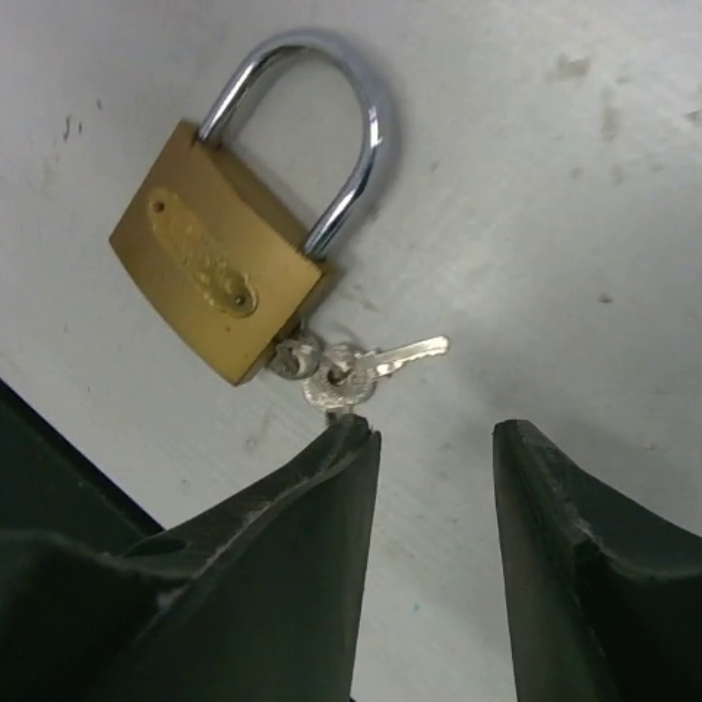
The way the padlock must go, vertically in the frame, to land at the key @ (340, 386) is down.
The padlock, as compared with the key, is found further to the left in the image.
